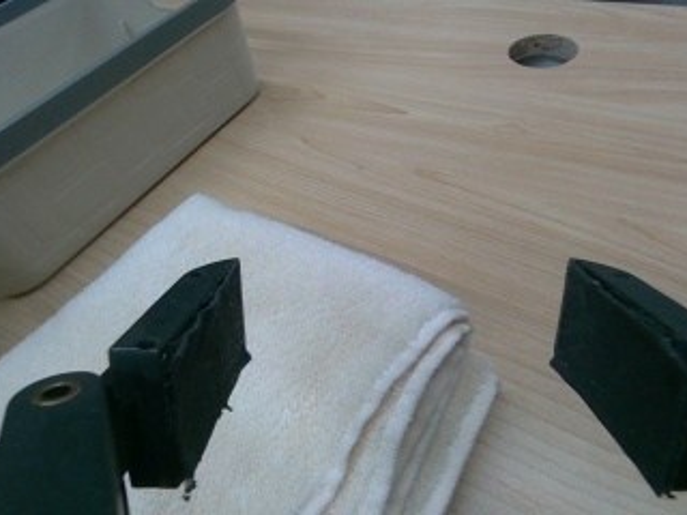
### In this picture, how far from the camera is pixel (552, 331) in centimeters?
About 20.0 cm from the camera.

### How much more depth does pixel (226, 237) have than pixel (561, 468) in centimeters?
By about 3.1 cm.

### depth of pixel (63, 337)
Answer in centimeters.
Approximately 18.1 cm.

